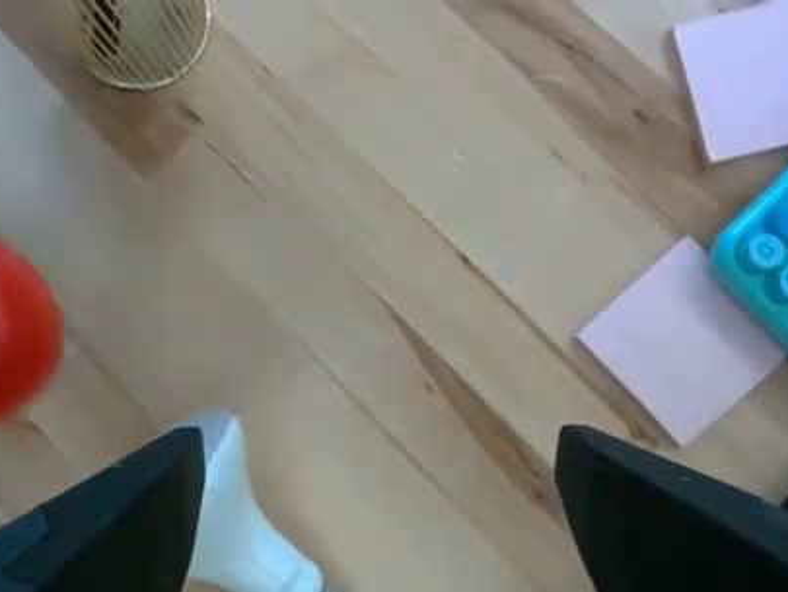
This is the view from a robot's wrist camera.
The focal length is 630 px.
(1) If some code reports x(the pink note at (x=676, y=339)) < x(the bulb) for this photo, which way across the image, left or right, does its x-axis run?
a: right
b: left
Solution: b
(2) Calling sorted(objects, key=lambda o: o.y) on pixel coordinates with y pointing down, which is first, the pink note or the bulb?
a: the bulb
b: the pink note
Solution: b
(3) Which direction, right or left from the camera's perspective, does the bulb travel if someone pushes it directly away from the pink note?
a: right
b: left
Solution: b
